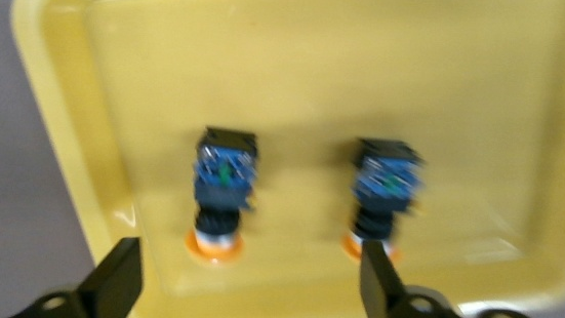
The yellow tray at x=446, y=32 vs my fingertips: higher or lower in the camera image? The yellow tray at x=446, y=32 is higher in the camera image.
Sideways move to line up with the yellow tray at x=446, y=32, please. Roughly 4.3 inches to the right.
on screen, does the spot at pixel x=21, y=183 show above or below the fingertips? In the 2D image, the spot at pixel x=21, y=183 is above the fingertips.
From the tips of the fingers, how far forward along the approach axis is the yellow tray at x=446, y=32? About 3.1 inches along the axis.
